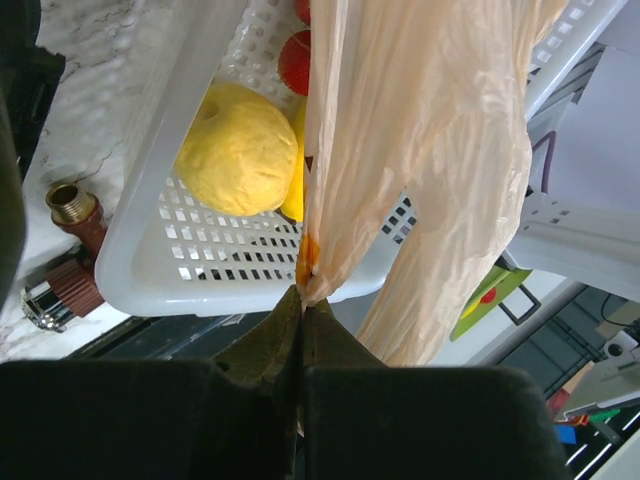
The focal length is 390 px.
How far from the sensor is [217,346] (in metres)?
0.469

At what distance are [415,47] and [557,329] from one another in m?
2.512

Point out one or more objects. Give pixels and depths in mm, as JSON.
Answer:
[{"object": "bag", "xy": [430, 131], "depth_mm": 140}]

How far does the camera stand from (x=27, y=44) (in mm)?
91

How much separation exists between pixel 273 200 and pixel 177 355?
0.923 feet

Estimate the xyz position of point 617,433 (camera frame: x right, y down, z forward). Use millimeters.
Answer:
(1726, 1104, 2269)

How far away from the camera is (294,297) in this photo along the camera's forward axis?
12.8cm

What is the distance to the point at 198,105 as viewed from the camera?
0.442ft

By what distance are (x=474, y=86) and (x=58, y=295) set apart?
0.266 meters

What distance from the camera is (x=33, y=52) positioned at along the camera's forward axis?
94 millimetres

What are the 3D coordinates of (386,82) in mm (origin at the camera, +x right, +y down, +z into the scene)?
(22, -55, 133)

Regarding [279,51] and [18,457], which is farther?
[279,51]

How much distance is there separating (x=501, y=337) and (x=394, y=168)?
2.413m

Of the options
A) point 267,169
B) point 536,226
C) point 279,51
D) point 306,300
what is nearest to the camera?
point 306,300

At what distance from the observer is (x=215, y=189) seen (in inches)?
8.48

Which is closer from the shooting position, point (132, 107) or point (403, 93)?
point (403, 93)

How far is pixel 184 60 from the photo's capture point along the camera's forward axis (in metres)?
0.124

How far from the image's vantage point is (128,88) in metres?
0.218
